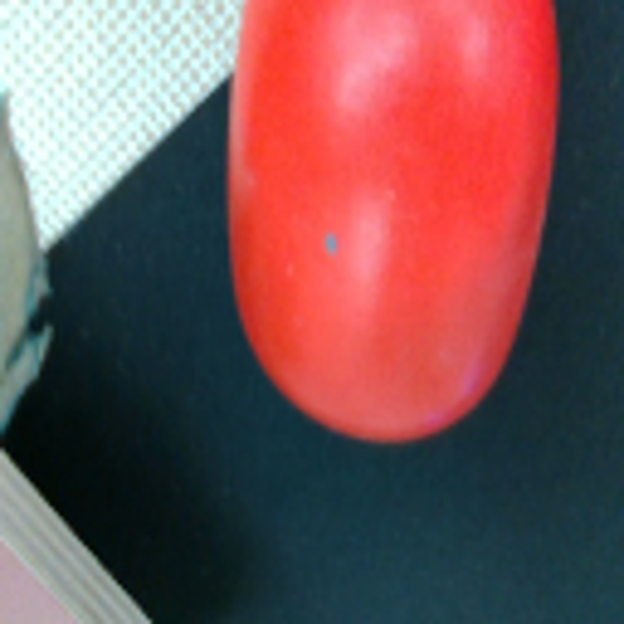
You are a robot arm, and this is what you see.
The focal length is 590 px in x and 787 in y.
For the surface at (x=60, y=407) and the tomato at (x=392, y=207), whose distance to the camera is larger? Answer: the surface at (x=60, y=407)
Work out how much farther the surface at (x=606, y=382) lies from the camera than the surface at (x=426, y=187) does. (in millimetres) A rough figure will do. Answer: 66 mm
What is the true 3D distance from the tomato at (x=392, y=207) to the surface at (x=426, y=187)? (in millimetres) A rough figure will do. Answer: 5 mm
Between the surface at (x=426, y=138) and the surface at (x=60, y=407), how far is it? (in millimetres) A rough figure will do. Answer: 106 mm
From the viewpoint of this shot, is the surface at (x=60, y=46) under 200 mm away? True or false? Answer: true
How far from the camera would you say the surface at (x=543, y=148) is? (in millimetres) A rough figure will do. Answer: 87 mm
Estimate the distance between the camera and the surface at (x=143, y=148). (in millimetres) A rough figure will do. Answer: 121 mm
